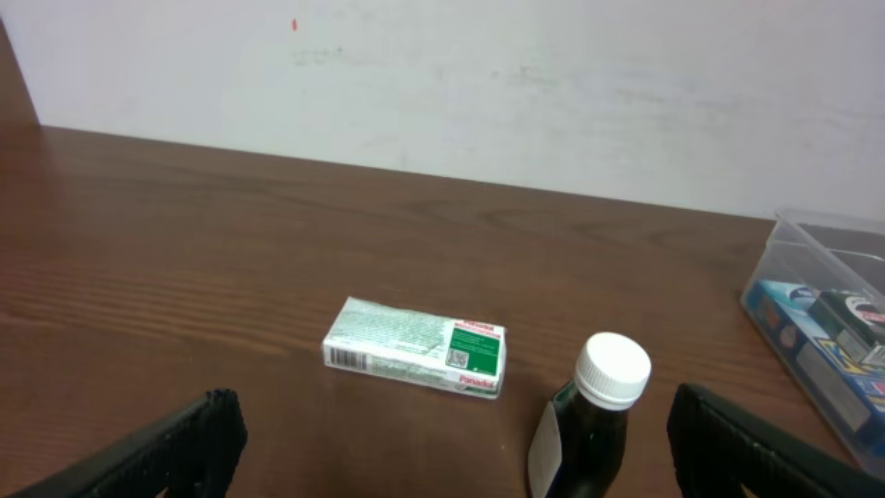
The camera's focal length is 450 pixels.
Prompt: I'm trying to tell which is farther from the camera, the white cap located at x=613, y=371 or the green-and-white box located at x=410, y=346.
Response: The green-and-white box.

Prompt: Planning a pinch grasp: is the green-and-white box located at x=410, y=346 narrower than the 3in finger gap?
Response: Yes.

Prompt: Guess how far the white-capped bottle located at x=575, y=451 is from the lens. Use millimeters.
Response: 210mm.

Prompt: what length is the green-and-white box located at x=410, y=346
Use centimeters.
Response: 12.2cm.

